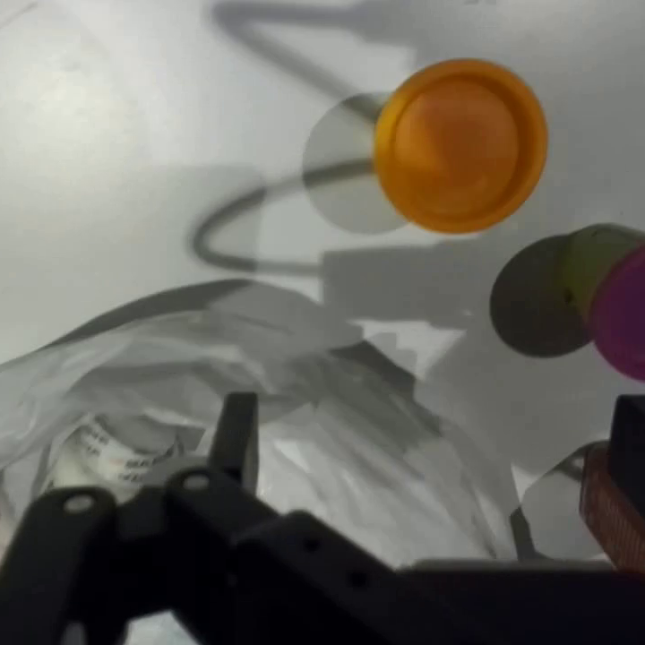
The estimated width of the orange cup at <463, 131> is 0.050 metres.
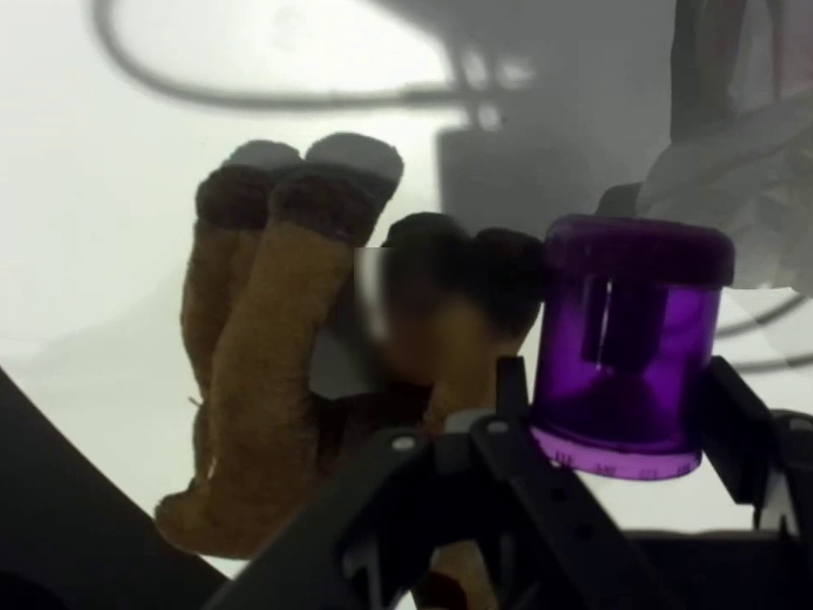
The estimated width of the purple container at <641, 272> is 0.040 metres.
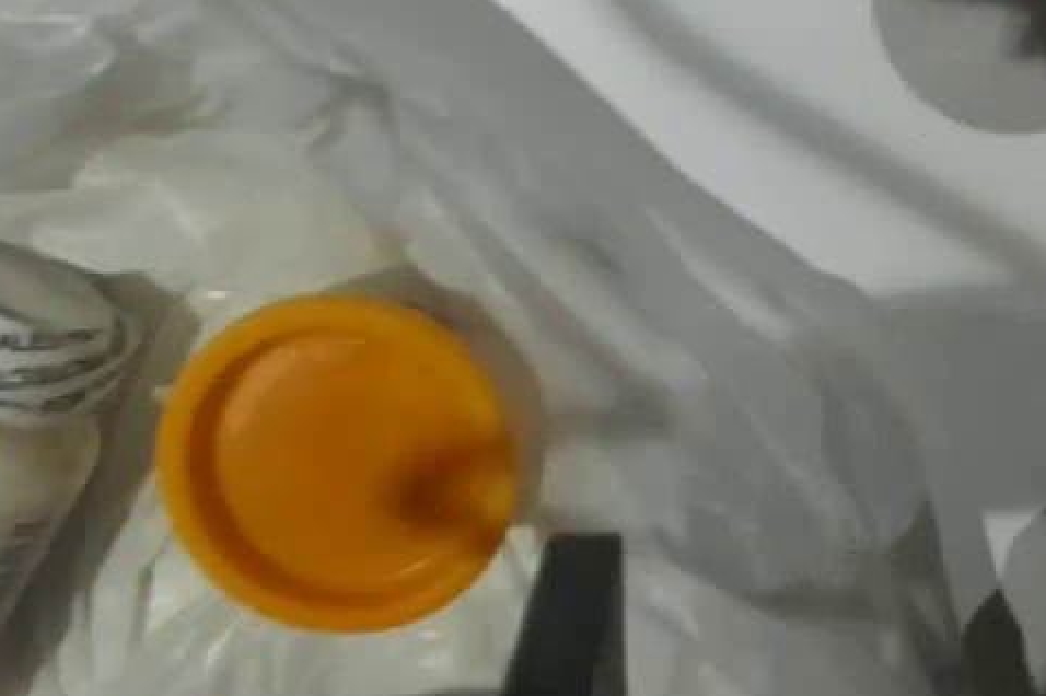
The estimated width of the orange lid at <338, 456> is 0.050 metres.
